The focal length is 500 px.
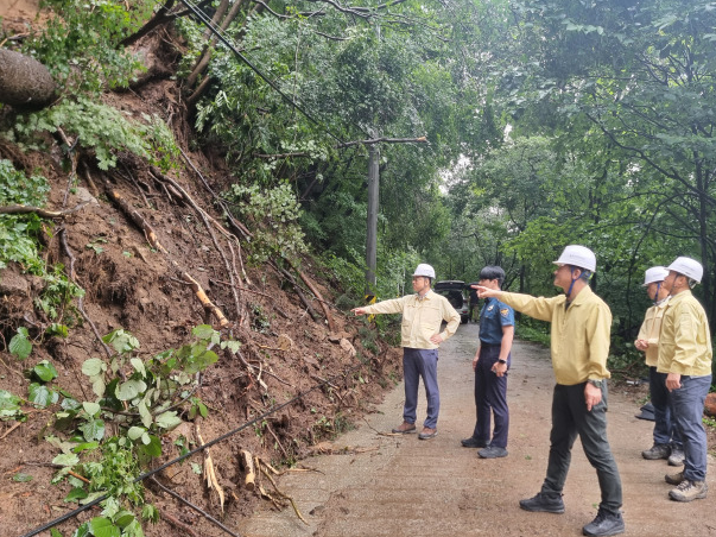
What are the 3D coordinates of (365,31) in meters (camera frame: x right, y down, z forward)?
(0.13, -4.40, 9.23)

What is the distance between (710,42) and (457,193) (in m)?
20.2

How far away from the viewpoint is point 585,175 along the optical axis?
14.2 m

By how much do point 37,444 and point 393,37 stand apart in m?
9.39

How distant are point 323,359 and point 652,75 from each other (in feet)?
29.7

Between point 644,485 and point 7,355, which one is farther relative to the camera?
point 644,485

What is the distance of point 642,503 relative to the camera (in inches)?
164

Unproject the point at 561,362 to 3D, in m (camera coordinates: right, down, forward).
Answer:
(1.56, 0.72, 3.80)

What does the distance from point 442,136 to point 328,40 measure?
5362mm

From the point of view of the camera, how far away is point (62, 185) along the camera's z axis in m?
5.42

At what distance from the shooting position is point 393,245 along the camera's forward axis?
16958 mm

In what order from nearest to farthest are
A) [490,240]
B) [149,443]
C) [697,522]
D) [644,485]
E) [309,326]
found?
[149,443] → [697,522] → [644,485] → [309,326] → [490,240]

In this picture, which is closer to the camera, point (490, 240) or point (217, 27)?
point (217, 27)

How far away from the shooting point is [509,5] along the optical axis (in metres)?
11.2

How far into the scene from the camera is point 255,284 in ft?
25.0

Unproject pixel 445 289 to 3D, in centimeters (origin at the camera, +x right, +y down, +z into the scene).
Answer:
(440, 104, 2480)

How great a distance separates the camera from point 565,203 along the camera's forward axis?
16196 mm

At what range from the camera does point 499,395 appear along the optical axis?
5344 millimetres

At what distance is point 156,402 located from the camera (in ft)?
12.0

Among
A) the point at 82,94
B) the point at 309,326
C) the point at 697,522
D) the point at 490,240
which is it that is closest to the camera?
the point at 697,522

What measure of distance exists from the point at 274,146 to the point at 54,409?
740 centimetres

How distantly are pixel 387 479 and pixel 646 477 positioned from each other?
8.37 ft

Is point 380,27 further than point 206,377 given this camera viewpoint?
Yes
